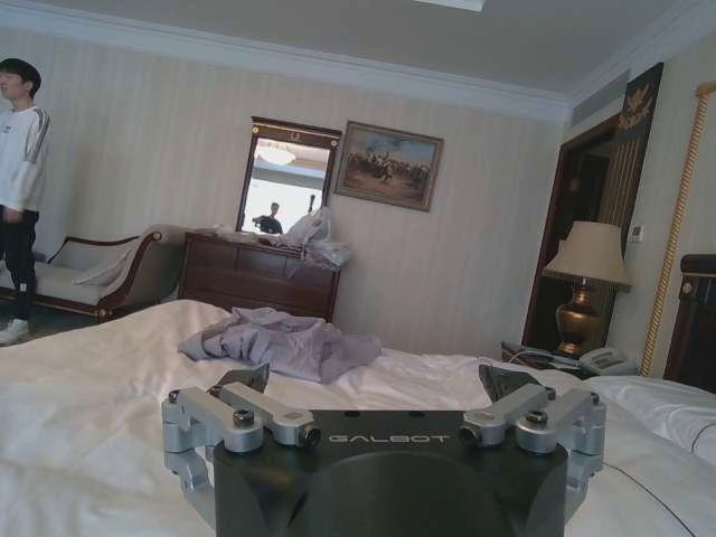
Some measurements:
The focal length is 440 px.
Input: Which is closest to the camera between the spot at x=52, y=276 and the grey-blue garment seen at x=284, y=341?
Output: The grey-blue garment seen at x=284, y=341 is in front.
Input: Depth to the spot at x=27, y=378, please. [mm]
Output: Roughly 771 mm from the viewpoint.
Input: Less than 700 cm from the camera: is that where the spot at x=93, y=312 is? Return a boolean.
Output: true
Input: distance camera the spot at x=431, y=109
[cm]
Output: Close to 356.5 cm.
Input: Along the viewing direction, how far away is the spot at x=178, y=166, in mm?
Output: That's 3640 mm.
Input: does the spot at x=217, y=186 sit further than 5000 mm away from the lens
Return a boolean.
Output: false
